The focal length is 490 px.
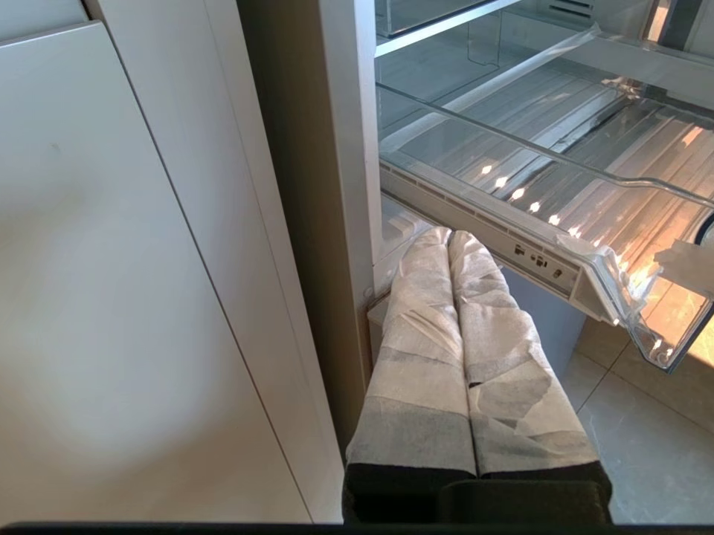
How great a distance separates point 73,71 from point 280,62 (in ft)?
0.40

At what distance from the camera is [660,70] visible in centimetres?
60.3

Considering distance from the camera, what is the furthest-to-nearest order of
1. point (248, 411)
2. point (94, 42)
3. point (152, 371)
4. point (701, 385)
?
point (701, 385), point (248, 411), point (152, 371), point (94, 42)

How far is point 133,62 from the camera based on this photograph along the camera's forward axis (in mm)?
233

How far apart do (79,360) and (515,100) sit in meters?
0.51

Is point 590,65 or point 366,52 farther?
point 590,65

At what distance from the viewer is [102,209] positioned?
26.1 cm

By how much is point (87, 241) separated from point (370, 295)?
24.5cm

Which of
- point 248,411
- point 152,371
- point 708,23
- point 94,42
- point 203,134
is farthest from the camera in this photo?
point 708,23

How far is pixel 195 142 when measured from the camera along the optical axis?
0.28 m

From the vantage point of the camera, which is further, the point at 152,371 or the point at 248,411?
the point at 248,411

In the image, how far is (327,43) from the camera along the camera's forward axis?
279 mm

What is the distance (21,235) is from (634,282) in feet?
1.22

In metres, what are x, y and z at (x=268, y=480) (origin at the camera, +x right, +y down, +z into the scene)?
(-0.096, 0.233, 0.535)

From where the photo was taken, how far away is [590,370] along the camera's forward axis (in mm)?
1250

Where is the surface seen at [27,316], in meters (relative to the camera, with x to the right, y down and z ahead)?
(-0.175, 0.027, 0.275)

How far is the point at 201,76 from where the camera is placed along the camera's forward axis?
0.26m

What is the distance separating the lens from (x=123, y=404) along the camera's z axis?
349mm

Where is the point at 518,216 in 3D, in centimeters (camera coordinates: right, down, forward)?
(12.5, -4.0, 36.3)

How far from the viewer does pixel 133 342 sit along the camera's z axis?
0.32 metres

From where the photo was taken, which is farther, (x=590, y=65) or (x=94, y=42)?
(x=590, y=65)

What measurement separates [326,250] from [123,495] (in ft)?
0.85
